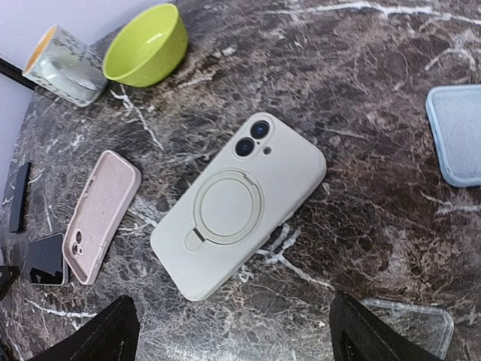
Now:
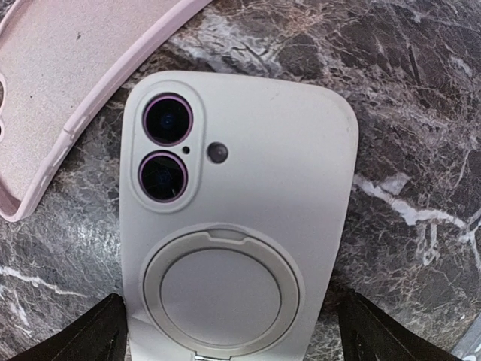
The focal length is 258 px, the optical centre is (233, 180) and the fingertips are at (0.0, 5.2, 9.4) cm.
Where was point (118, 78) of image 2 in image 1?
[114, 225]
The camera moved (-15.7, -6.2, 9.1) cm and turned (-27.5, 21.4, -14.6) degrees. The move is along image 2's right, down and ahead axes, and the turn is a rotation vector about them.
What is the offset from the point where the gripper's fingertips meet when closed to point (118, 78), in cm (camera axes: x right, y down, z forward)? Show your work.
Same point in image 1: (114, 225)
Lens distortion: too large to triangulate
Estimated depth ≈ 7.8 cm
Right of the camera ≈ -4.0 cm
Down from the camera ≈ -3.5 cm
From the fingertips = (right, down, depth) − fingertips = (-4.0, -3.5, 7.8) − (0.0, 5.2, 9.4) = (-4.0, -8.7, -1.6) cm
Would the fingertips close on that exact spot? no
